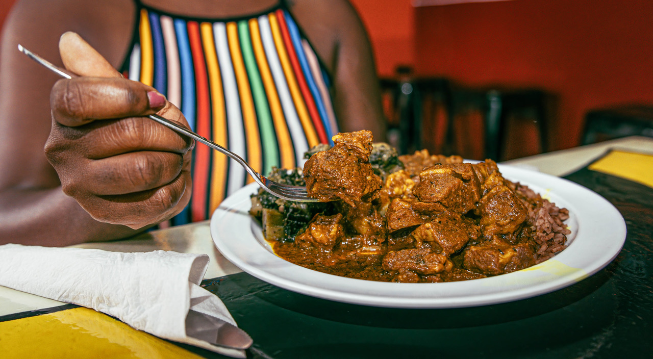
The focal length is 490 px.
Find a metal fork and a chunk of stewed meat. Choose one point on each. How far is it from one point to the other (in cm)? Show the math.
Metal fork: pixel (261, 179), depth ≈ 31.5 cm
Chunk of stewed meat: pixel (343, 170), depth ≈ 30.6 cm
Offset in the image plane ≈ 5.3 cm
Depth offset = 31.5 - 30.6 = 0.9 cm
Straight-line distance = √(offset in the image plane² + depth offset²) = √(5.3² + 0.9²) = 5.4 cm
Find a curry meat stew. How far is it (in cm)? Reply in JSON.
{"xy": [407, 216], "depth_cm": 30.7}
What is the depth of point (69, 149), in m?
0.270
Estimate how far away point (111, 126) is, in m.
0.262
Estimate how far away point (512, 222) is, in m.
0.298
